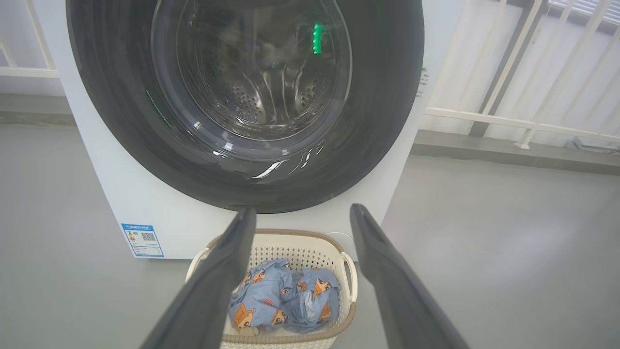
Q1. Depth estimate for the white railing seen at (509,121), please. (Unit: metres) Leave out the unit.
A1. 1.471

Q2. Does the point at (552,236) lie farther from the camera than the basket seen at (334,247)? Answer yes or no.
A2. Yes.

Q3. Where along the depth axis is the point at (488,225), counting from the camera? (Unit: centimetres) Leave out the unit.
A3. 90.2

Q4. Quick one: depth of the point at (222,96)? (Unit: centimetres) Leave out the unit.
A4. 42.2

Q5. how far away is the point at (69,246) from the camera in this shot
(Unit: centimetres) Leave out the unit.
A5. 60.4

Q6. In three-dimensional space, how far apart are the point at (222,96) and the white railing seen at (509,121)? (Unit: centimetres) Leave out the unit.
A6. 178.7

